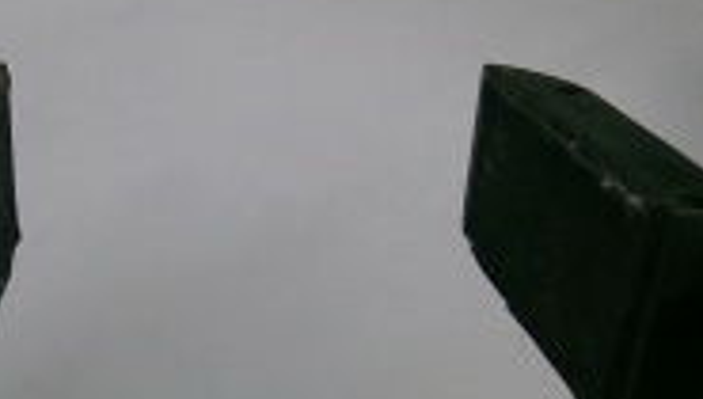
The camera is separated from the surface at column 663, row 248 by eight centimetres.
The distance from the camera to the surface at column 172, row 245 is twenty-two centimetres.
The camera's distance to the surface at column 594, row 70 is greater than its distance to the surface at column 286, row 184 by six centimetres.
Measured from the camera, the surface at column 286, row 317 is twenty-two centimetres away.
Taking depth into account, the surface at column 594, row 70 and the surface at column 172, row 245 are seventeen centimetres apart.
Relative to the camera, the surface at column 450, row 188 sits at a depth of twenty-six centimetres.
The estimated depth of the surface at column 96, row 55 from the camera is twenty-five centimetres.
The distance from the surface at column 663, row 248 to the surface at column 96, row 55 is twenty-one centimetres.
